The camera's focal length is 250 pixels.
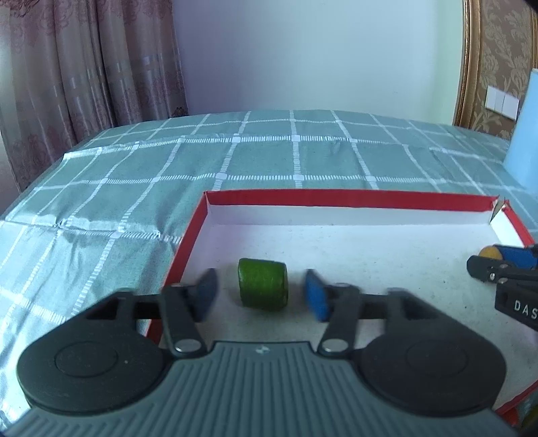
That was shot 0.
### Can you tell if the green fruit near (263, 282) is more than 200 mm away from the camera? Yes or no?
No

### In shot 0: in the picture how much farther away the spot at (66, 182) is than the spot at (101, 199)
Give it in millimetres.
51 mm

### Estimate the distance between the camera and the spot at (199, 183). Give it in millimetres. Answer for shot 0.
289 mm

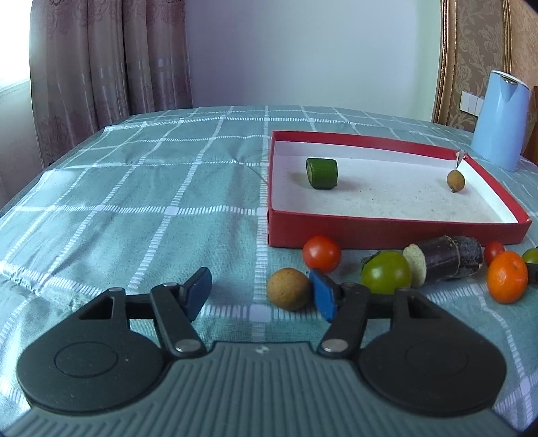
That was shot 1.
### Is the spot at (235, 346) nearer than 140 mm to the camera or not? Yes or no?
Yes

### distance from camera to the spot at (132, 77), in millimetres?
803 mm

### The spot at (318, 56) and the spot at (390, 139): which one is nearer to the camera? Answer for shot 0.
The spot at (390, 139)

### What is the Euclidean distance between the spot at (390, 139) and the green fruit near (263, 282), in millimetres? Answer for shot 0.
362 mm

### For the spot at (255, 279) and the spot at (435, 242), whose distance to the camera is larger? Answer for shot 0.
The spot at (435, 242)

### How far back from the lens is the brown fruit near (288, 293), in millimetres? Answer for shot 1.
140 mm

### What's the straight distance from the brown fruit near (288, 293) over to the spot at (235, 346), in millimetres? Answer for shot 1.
82 mm

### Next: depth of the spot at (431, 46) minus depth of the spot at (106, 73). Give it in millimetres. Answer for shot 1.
110 mm

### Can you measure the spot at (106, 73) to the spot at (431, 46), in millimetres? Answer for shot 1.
1336 mm

